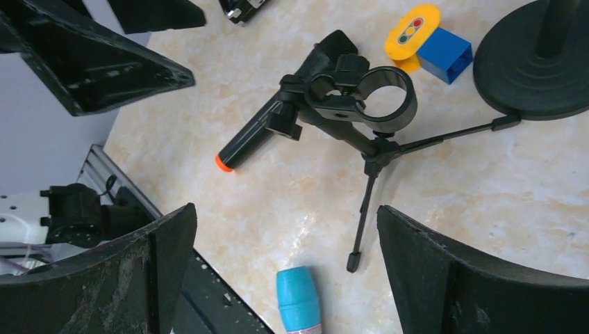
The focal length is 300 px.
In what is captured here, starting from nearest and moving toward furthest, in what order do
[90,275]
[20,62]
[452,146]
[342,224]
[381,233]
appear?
[90,275]
[381,233]
[452,146]
[342,224]
[20,62]

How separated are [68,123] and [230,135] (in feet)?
1.544

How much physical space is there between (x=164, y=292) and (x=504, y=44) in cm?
32.9

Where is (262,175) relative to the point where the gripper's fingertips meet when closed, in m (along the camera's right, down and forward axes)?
(-0.042, -0.011, 0.272)

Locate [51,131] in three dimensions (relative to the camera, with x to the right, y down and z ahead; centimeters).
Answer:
(-54.4, -8.3, 66.4)

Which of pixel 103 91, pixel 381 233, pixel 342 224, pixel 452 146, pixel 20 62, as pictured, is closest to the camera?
pixel 381 233

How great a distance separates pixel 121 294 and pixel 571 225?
0.310m

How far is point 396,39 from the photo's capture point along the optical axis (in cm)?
31.4

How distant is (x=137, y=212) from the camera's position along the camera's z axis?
542 millimetres

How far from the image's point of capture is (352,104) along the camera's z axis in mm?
148

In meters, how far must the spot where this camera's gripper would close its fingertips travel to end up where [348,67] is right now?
0.079

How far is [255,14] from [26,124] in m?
0.544

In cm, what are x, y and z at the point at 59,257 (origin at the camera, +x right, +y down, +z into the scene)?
(-55.2, 20.8, 69.6)

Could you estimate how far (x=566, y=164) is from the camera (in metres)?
0.245

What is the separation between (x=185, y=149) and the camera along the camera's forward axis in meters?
0.530

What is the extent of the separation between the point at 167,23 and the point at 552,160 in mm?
358

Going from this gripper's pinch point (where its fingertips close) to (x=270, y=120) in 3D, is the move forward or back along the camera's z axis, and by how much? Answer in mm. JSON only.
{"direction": "forward", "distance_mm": 21}

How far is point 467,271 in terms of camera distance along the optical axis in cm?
7.3

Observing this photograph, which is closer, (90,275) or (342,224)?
(90,275)

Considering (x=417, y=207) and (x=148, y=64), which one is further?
(x=417, y=207)

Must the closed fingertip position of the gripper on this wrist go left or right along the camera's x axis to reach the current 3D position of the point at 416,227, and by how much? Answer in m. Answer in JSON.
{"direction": "right", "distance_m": 0.048}

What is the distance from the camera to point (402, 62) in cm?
31.6

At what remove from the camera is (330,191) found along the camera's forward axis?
358 mm

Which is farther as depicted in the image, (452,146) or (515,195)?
(452,146)

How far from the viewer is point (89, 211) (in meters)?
0.455

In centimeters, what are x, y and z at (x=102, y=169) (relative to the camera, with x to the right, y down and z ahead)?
(-44.0, 0.1, 68.1)

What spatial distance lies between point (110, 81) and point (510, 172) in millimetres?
331
